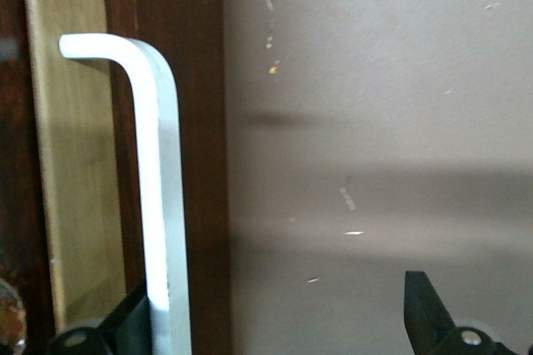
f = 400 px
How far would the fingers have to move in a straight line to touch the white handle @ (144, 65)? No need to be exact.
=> 10 centimeters
